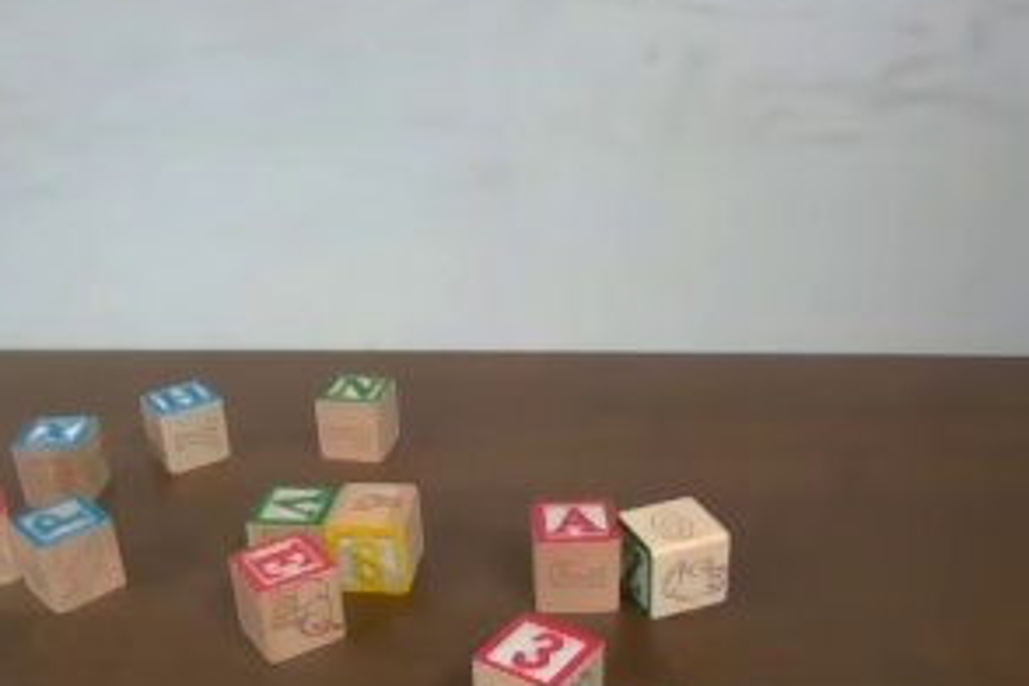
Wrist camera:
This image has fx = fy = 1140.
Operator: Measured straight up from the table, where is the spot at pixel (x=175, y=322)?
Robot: 1.7 centimetres.
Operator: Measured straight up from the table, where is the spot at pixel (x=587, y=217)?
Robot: 7.5 centimetres.
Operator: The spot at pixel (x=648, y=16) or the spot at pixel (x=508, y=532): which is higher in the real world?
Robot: The spot at pixel (x=648, y=16).
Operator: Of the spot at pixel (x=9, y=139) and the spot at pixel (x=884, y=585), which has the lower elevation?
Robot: The spot at pixel (x=884, y=585).
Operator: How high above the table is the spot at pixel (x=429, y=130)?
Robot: 12.0 centimetres.
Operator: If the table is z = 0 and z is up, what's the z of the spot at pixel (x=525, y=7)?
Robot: 17.7 centimetres.
